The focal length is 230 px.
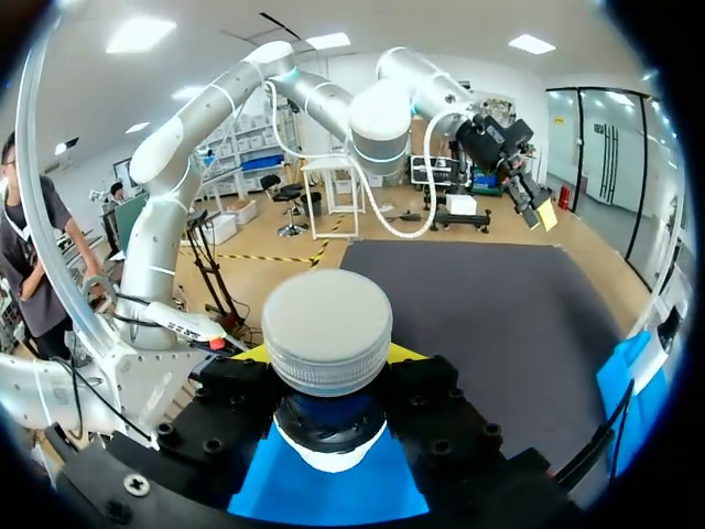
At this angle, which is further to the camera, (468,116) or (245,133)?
(245,133)

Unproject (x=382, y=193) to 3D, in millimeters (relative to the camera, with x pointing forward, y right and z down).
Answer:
(3452, 661, -995)

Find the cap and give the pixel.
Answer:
[328, 332]

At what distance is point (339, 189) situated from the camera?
3.28m

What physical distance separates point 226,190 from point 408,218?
375.6cm

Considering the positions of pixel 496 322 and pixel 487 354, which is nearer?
pixel 487 354

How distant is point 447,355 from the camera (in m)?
0.29

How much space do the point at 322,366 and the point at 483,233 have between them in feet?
8.67

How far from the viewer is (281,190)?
2553mm

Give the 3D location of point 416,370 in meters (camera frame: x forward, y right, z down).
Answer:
(0.078, 0.029, 0.043)

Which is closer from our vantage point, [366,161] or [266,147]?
[366,161]

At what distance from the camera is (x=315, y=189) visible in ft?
12.05

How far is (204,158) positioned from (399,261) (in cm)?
322.0

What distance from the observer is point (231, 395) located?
6.5cm

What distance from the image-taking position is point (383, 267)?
1.640 feet

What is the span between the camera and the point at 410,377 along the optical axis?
74 millimetres

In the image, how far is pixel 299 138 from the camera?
12.704 ft

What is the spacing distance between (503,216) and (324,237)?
7.654 feet
